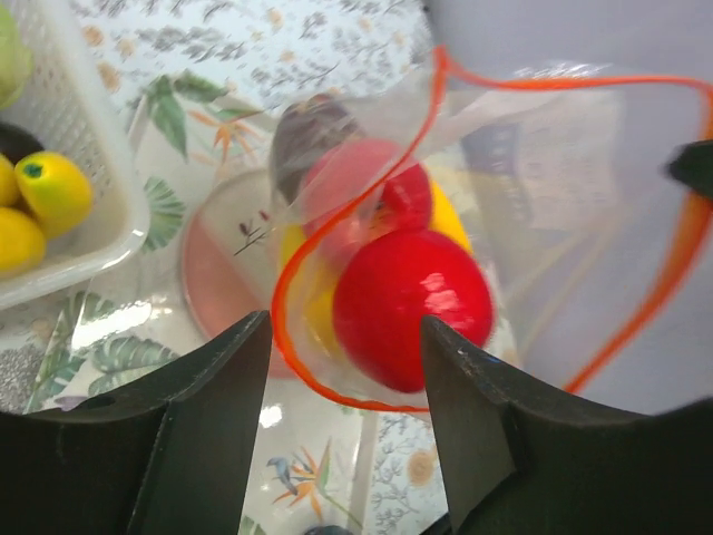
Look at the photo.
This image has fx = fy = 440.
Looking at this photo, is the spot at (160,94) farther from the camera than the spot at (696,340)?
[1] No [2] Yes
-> [1] No
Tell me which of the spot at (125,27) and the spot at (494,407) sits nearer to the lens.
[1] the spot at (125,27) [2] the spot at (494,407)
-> [2] the spot at (494,407)
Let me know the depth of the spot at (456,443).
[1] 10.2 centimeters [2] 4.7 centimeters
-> [1] 10.2 centimeters
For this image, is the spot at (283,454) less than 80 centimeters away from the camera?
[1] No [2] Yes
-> [2] Yes
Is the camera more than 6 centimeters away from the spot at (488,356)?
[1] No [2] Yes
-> [2] Yes
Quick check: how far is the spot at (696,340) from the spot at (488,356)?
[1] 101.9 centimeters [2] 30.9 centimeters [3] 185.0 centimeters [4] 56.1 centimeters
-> [4] 56.1 centimeters
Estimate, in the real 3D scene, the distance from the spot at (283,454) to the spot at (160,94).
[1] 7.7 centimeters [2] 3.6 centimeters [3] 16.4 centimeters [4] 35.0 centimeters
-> [4] 35.0 centimeters
